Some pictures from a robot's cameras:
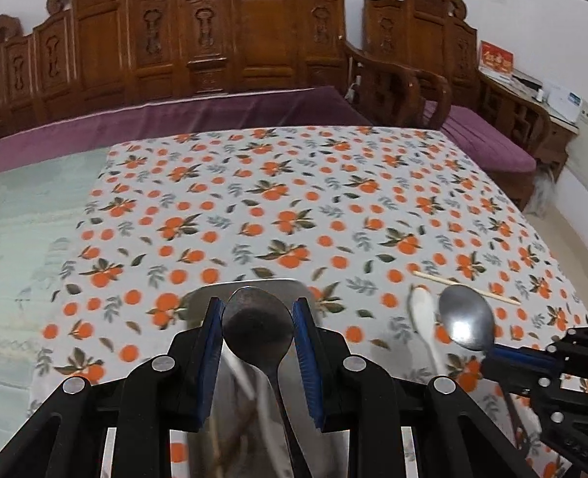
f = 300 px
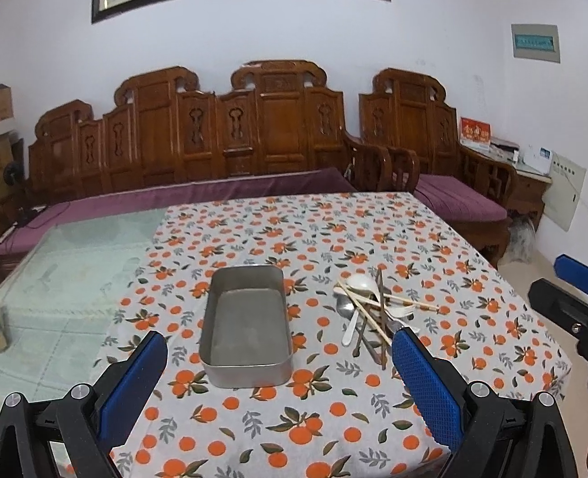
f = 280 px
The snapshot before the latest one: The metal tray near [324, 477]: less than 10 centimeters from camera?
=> Nope
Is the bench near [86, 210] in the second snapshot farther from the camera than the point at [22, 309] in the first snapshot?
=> Yep
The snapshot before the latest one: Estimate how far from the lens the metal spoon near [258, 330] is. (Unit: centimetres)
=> 11.0 centimeters
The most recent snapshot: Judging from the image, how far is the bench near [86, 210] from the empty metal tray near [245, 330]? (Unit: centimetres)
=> 132.0 centimeters
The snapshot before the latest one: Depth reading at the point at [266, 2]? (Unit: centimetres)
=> 95.7 centimeters
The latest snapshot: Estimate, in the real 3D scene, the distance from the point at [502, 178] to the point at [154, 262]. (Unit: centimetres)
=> 164.0 centimeters
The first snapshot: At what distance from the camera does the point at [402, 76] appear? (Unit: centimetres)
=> 74.1 centimeters
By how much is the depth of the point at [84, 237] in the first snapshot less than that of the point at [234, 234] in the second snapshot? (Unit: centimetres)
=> 31.8 centimeters
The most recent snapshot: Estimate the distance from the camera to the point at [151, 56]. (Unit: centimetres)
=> 119.0 centimeters
